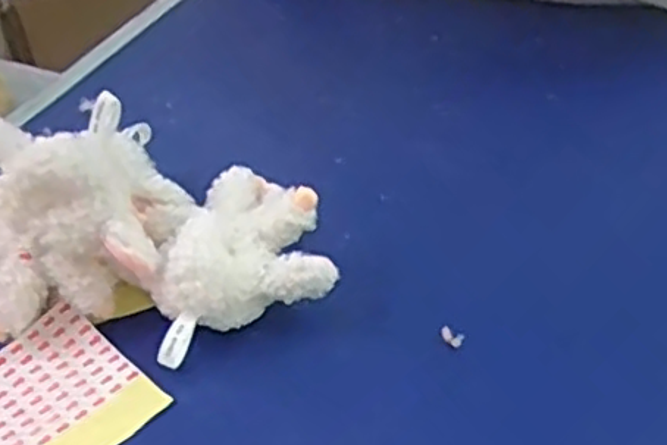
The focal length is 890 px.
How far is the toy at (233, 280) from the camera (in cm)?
54.3
